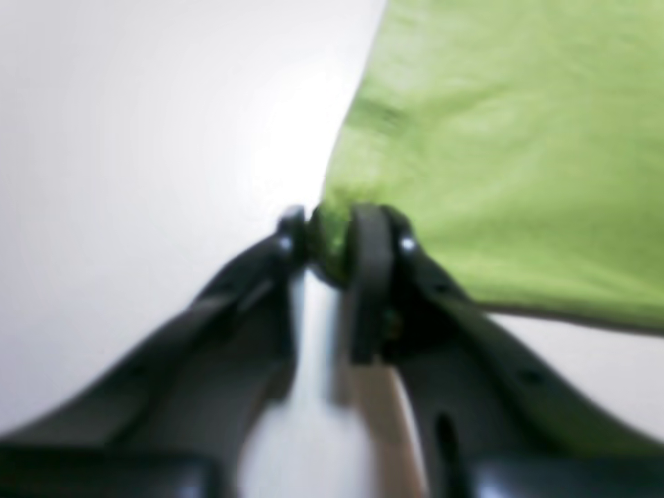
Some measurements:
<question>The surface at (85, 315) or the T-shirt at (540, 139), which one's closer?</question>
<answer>The surface at (85, 315) is the nearer one.</answer>
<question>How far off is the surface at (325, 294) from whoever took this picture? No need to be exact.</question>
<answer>I'd estimate 11 centimetres.</answer>
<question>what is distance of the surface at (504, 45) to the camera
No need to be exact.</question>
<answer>Roughly 15 centimetres from the viewpoint.</answer>
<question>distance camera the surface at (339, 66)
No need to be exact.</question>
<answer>14 centimetres or so.</answer>
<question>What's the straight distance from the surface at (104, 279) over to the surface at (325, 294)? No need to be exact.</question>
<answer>Roughly 7 centimetres in a straight line.</answer>
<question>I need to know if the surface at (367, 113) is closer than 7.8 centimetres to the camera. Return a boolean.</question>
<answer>false</answer>
